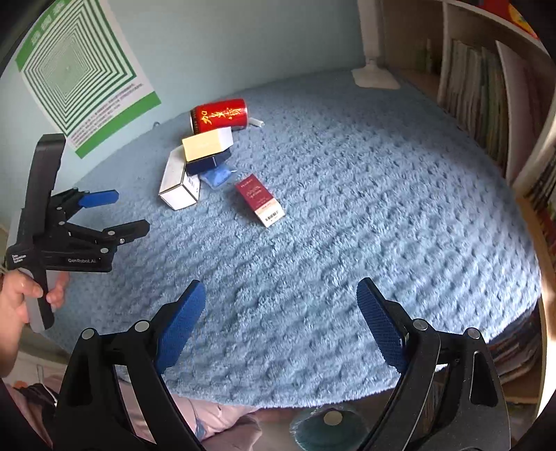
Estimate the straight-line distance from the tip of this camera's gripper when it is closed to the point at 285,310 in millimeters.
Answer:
113

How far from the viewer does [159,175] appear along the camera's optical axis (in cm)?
42.0

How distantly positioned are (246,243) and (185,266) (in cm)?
10.1

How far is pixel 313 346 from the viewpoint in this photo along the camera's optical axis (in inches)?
7.77

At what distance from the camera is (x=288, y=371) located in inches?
7.34

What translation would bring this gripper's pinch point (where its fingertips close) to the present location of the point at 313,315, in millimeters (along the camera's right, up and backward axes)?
(34, -60, -88)

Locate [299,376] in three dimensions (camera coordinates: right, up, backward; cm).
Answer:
(1.9, -15.5, -18.1)

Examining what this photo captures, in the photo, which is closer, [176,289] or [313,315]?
[313,315]

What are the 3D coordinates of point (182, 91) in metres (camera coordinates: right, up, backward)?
(-0.307, 0.426, -0.517)

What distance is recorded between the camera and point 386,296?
204 millimetres

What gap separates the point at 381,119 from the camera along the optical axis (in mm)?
351

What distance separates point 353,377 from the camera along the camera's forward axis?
166mm

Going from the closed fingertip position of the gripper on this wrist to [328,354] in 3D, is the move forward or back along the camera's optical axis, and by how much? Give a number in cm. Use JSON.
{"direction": "forward", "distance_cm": 5.9}

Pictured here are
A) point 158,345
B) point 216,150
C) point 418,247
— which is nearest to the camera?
point 158,345

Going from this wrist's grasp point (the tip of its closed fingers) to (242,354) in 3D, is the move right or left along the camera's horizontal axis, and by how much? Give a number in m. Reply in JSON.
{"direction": "left", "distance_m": 0.045}

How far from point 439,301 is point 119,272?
1.588ft

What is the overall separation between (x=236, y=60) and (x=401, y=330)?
697 mm

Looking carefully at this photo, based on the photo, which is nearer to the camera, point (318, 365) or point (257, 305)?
point (318, 365)

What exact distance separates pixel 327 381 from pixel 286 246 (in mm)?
168

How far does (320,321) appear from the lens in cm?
21.1

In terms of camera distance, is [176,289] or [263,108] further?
[263,108]

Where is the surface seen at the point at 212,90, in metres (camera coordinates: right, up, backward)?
(-0.216, 0.430, -0.545)

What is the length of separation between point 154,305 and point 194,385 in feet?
0.43

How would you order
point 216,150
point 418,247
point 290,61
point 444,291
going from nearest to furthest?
1. point 444,291
2. point 418,247
3. point 216,150
4. point 290,61

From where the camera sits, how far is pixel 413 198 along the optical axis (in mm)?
257

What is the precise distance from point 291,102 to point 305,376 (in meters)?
0.52

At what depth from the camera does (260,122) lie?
41.1 centimetres
